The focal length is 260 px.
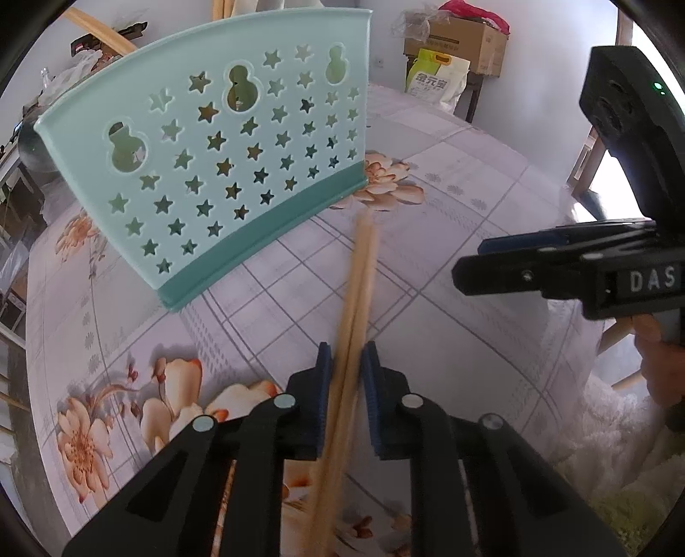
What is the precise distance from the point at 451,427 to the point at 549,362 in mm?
108

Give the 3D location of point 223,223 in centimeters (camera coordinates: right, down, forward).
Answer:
(-7.0, -3.8, 13.9)

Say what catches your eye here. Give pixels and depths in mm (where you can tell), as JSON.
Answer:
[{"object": "mint star-cut utensil holder", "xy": [213, 142], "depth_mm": 101}, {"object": "table", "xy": [428, 279], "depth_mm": 156}, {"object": "rice bag", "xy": [433, 81], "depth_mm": 862}, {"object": "cardboard box", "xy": [463, 38]}]

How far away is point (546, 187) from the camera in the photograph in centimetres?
22.5

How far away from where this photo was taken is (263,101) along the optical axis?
0.339ft

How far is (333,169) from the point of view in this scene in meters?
0.174

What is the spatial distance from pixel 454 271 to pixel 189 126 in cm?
14.2

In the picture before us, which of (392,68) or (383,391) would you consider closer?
(383,391)

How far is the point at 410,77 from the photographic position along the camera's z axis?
92.0 centimetres

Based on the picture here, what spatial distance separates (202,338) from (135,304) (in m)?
0.073

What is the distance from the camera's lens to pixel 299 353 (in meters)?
0.133

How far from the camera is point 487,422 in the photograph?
65mm

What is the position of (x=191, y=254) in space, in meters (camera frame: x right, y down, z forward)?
(-0.089, -0.020, 0.135)

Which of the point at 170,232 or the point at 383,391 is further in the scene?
the point at 170,232

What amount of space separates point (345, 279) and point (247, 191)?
0.257 feet

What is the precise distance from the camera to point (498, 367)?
0.403 ft

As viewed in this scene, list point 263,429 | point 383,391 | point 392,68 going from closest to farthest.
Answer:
1. point 263,429
2. point 383,391
3. point 392,68

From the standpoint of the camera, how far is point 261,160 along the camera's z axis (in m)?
0.130
